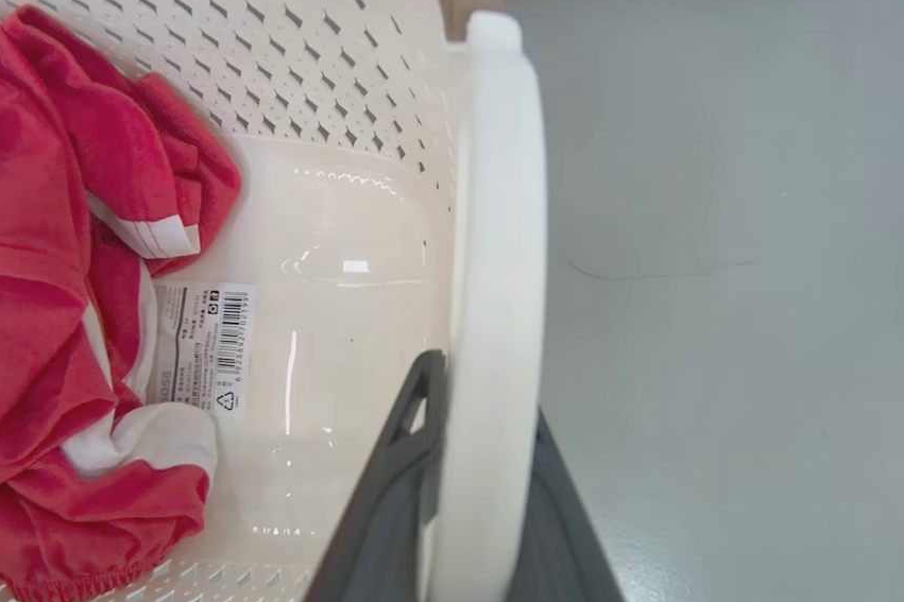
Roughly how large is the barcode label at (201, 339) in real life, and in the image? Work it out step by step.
Actual size: about 5.1 cm
Opposite edges: (196, 406), (206, 285)
Size in pixels = sqrt((206 - 196)^2 + (406 - 285)^2) = 121 px
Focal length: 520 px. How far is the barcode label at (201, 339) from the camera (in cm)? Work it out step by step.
Depth = focal length * actual size / size in pixels = 520 * 5.1 / 121 = 21.9 cm
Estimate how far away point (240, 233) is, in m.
0.224
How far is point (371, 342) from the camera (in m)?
0.219
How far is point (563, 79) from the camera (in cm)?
24.6
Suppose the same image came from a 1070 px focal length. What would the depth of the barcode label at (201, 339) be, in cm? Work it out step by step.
Depth = focal length * actual size / size in pixels = 1070 * 5.1 / 121 = 45.1 cm
